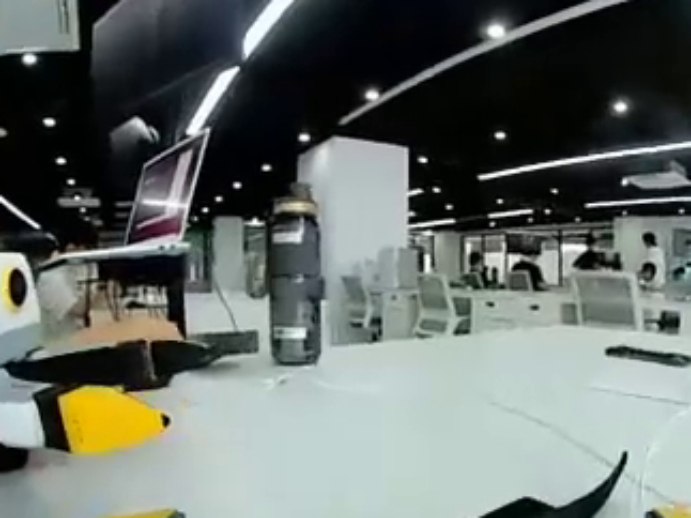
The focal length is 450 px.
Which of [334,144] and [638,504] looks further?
[334,144]

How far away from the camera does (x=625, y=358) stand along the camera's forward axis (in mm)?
558

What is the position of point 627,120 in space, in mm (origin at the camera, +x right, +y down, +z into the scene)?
(2794, -1531, 3835)

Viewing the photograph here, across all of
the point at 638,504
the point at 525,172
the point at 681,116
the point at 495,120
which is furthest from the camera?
the point at 525,172

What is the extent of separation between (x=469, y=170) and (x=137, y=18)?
5.009 meters

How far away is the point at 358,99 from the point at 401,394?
14.078ft

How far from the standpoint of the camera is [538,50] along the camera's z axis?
10.584ft

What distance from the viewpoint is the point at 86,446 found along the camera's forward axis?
156 mm

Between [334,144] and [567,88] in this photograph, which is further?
[334,144]

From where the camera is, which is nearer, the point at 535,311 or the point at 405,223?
the point at 535,311

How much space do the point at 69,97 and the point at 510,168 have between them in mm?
4972

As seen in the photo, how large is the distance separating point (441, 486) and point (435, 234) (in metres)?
5.548

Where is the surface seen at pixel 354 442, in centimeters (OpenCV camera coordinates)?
(0.4, 12.7, 29.8)

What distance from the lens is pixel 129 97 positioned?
3.202ft

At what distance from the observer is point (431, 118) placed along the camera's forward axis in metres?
4.738

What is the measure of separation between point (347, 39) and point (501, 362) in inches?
134.58

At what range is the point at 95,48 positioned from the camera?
1.044m

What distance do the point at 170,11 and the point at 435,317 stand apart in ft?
10.031

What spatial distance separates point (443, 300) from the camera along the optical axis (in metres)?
3.464

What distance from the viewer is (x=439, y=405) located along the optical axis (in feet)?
1.270

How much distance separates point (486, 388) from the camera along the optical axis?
444mm

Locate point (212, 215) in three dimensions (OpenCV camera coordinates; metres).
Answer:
(-1.737, -0.600, 5.742)

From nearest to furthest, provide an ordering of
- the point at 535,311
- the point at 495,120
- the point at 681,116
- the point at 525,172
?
the point at 535,311, the point at 681,116, the point at 495,120, the point at 525,172
